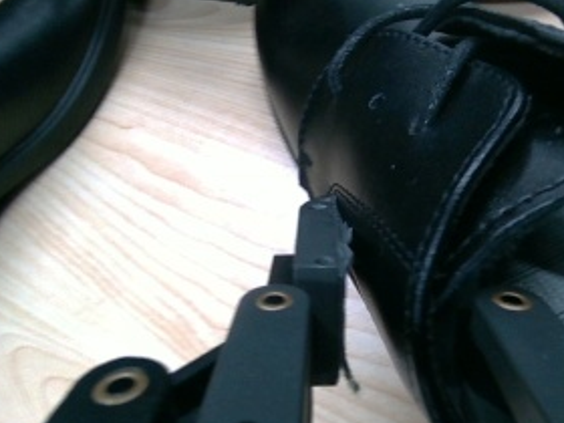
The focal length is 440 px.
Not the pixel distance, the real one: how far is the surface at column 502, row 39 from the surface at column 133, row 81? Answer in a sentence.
The 3D distance between the surface at column 502, row 39 and the surface at column 133, row 81 comes to 258 mm.

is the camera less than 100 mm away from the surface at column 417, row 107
yes

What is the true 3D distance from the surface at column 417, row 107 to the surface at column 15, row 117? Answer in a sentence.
The surface at column 417, row 107 and the surface at column 15, row 117 are 251 mm apart.

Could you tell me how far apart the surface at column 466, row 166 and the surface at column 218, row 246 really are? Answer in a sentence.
The actual distance between the surface at column 466, row 166 and the surface at column 218, row 246 is close to 150 mm.

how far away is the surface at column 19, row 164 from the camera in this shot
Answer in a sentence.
The surface at column 19, row 164 appears at a camera distance of 272 mm.

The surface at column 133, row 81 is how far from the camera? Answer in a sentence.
Measured from the camera, the surface at column 133, row 81 is 289 mm away.

